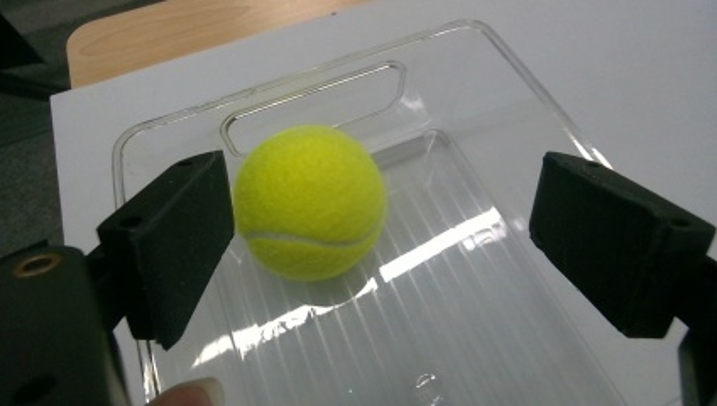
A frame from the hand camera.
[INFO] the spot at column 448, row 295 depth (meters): 0.18
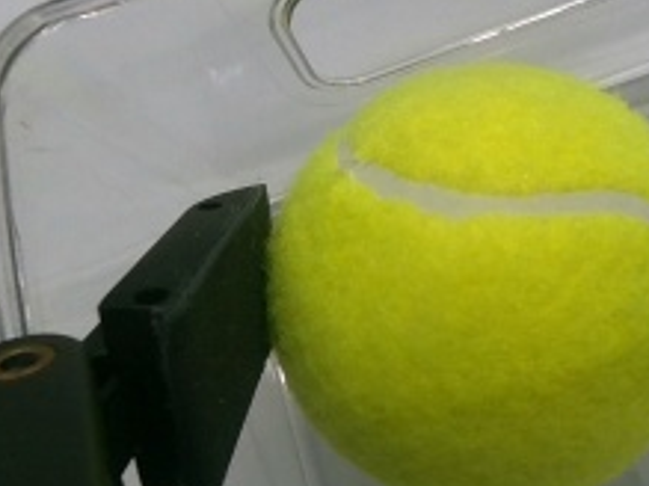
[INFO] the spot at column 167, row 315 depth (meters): 0.07
